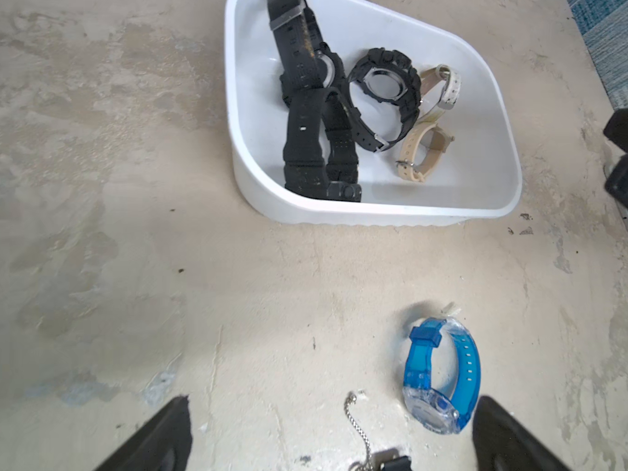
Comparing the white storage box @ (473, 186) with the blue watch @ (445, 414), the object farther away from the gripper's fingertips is the white storage box.
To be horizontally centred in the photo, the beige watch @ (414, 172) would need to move left.
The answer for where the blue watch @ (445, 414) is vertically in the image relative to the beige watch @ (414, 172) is down.
